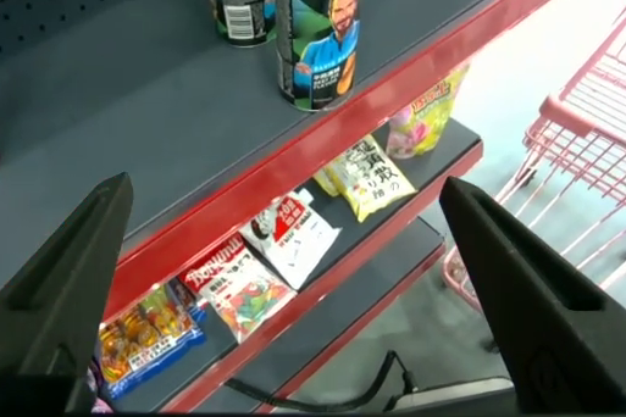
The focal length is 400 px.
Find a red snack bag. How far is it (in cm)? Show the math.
Position in the image: (228, 278)
Opposite edges: (214, 307), (261, 263)
Size in the image = √((261 - 214)² + (307 - 263)²) = 64 px
True size ≈ 10.8 cm
Distance from the camera = focal length × true size / size in the image = 400 × 10.8 / 64 = 67.5 cm
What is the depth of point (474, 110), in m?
1.51
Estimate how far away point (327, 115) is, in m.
0.33
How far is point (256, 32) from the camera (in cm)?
37.8
